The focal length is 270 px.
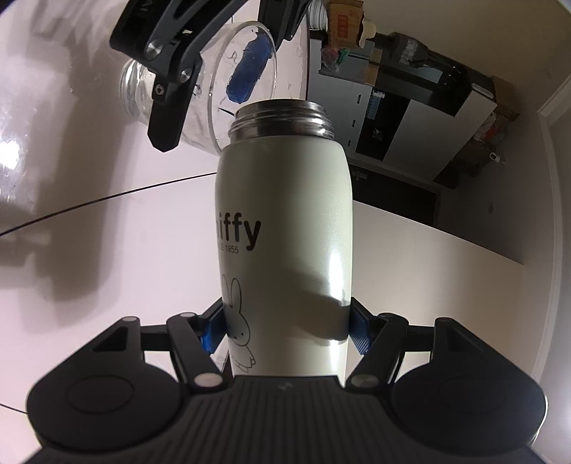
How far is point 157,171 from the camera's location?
0.586 ft

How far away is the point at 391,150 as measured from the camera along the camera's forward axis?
272.5 cm

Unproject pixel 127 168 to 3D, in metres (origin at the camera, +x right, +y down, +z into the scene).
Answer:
(-0.103, -0.048, 0.146)

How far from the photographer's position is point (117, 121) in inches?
4.83

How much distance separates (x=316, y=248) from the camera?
0.091 m

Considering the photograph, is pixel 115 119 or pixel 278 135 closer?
pixel 278 135

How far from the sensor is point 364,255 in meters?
1.433

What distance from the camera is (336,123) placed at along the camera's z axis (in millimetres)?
2521

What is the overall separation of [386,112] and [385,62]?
1.804 feet

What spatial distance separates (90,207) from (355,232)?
1428 millimetres

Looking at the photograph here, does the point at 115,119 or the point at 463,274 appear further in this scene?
the point at 463,274

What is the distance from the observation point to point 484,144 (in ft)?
6.307

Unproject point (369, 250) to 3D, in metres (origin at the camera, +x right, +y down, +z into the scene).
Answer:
(0.464, 0.045, 1.436)

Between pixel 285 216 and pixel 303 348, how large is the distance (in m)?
0.052

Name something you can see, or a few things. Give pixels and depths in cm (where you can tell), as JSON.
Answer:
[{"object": "flask", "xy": [286, 232], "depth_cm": 8.8}, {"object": "cup", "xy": [228, 92]}]

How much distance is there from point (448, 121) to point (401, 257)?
1.521m

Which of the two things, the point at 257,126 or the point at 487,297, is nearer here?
the point at 257,126

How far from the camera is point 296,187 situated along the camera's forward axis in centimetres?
8.6
